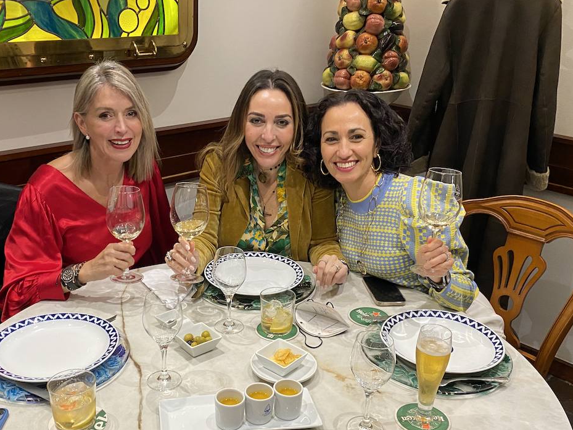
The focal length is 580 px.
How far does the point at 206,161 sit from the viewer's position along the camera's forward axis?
2.15m

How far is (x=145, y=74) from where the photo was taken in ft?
8.41

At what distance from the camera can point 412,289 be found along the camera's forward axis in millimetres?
1806

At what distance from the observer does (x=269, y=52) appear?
10.1 feet

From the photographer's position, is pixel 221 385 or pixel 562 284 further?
pixel 562 284

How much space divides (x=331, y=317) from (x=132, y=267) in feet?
2.99

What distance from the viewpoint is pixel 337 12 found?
3.35 meters

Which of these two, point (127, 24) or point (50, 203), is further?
point (127, 24)

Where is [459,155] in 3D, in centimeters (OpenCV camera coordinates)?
(79, -27, 272)

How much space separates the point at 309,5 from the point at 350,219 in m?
1.63

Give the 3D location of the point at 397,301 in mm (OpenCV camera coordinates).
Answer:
(317, 249, 1675)

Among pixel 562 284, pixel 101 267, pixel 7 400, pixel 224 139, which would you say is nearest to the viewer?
pixel 7 400

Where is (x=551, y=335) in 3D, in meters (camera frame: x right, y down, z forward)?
(0.79, 0.36, 1.76)

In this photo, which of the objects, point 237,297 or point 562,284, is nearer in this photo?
point 237,297

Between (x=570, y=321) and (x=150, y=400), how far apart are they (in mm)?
1244

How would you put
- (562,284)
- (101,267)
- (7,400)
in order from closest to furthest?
(7,400), (101,267), (562,284)

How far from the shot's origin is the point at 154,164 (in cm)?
218

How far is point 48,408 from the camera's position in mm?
1181

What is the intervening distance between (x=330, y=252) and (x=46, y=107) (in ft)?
4.11

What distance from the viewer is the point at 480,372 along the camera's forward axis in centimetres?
136

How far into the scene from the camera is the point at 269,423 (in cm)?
116

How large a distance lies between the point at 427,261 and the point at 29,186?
1.28 meters

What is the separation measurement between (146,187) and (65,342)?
2.93ft
